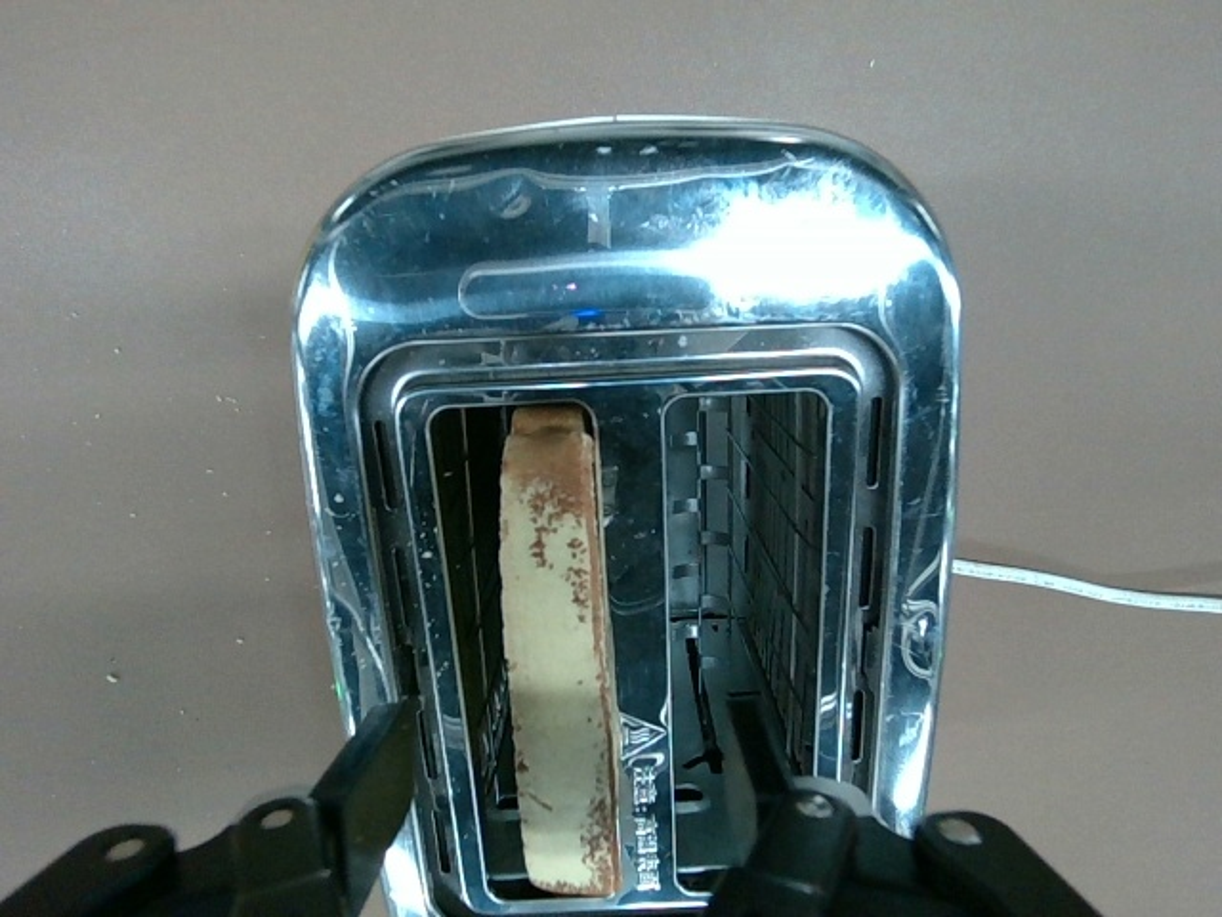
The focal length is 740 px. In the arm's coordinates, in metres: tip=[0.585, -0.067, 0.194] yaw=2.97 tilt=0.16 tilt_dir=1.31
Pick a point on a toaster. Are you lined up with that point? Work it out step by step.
Toaster: pixel (732, 287)
Where the gripper would land: (566, 730)
Gap right in the picture ≈ 0.036 m
Gap up in the picture ≈ 0.096 m
Picture right, in the arm's axes = (cos(yaw), sin(yaw)) = (cos(2.97), sin(2.97)) = (-0.985, 0.171)
Picture up, in the arm's axes = (-sin(yaw), cos(yaw)) = (-0.171, -0.985)
Move = gap right × picture right + gap up × picture up = 0.036 × (-0.985, 0.171) + 0.096 × (-0.171, -0.985) = (-0.052, -0.088) m
New position = tip + move = (0.585, -0.067) + (-0.052, -0.088) = (0.533, -0.155) m
Length of the move = √((-0.052)² + (-0.088)²) = 0.102 m
Lined up (within 0.02 m)? 0.102 ≥ 0.02, so no
